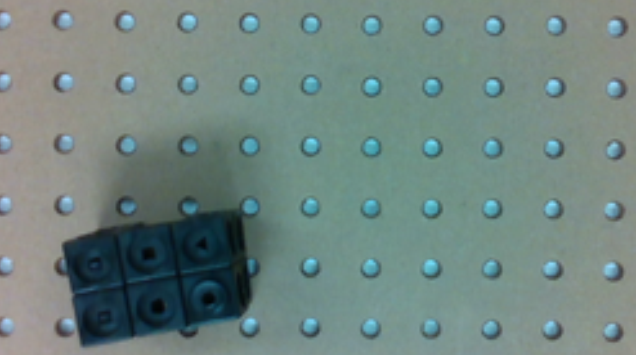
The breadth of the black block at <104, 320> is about 2 cm.
